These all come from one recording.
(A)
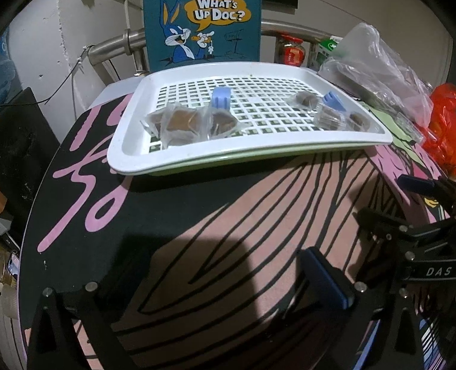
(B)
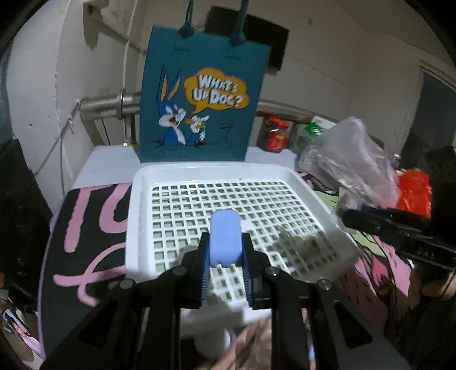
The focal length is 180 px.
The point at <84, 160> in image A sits 170 mm from the camera.
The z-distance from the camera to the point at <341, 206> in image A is 135 mm.
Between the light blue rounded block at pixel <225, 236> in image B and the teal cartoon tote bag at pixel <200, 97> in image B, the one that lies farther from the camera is the teal cartoon tote bag.
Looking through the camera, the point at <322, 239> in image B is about 251 mm away.
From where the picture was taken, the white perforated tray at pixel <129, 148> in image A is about 139 mm away.
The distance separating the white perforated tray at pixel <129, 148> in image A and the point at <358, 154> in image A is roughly 245 mm.
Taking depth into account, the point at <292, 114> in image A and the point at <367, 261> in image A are 179 mm apart.
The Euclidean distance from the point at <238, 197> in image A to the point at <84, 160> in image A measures 187 mm.
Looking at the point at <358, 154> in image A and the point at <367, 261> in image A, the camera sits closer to the point at <367, 261> in image A.
